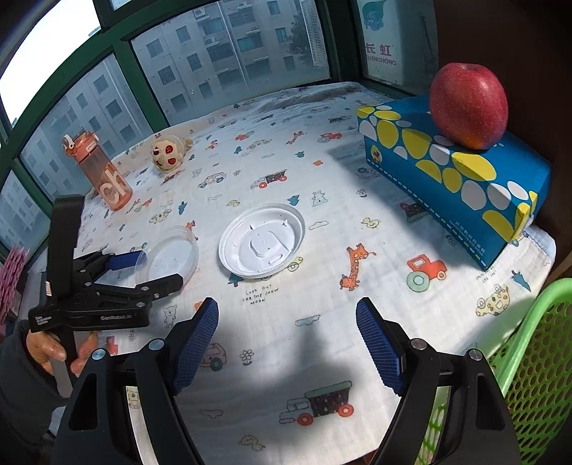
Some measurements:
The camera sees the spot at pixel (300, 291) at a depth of 196 millimeters.
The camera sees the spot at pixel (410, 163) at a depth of 188 millimeters.
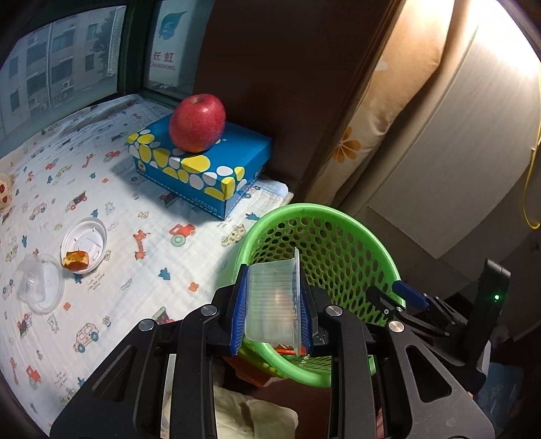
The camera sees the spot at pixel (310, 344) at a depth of 65 millimeters.
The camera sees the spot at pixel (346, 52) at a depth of 220 millimeters.
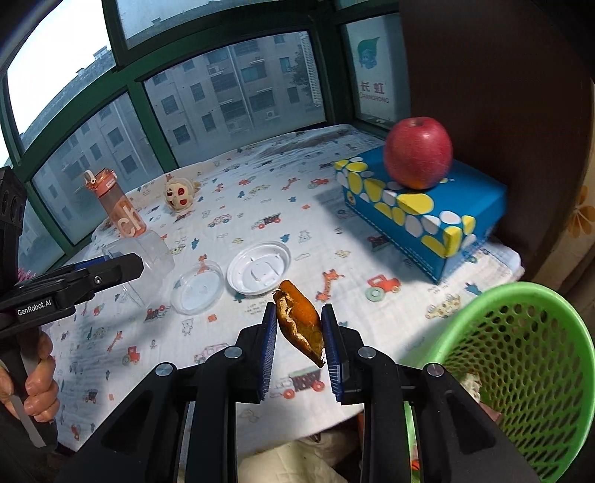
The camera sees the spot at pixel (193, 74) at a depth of 485 millimeters.
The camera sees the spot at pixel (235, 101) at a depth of 600 millimeters.
